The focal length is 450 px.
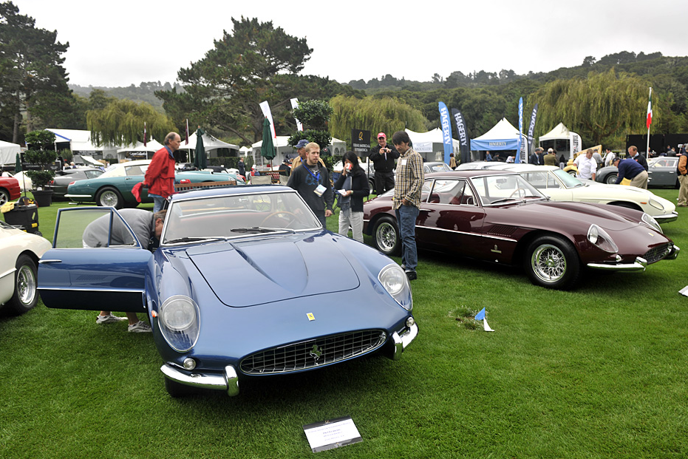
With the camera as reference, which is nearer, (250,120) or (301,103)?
(301,103)

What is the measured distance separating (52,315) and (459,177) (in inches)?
219

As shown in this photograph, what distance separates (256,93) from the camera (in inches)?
1999

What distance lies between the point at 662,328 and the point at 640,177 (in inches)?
293

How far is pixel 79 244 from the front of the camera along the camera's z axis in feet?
13.8

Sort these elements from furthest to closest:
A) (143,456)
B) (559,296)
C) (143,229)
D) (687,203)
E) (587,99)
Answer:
(587,99)
(687,203)
(559,296)
(143,229)
(143,456)

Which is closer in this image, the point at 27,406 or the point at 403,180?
the point at 27,406

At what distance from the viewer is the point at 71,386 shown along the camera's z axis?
3.50m

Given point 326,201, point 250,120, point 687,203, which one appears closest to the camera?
point 326,201

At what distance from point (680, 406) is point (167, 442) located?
3.30 m

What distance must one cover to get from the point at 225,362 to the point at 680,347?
12.3ft

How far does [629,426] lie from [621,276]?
13.0 feet

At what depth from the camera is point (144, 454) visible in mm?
2668

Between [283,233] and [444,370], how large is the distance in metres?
1.85

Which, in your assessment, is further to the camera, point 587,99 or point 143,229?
point 587,99

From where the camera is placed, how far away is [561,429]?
2.75 m

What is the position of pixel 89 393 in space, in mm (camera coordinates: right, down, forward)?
(-1913, 1235, 3394)

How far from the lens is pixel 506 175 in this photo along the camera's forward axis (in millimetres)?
6580

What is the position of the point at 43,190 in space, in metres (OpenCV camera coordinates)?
(-10.81, -1.41, 16.33)

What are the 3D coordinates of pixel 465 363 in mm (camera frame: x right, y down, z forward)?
(993, 1095, 3666)

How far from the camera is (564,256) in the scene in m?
5.36

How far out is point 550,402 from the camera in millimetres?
3050

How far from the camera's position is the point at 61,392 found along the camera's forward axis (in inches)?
135
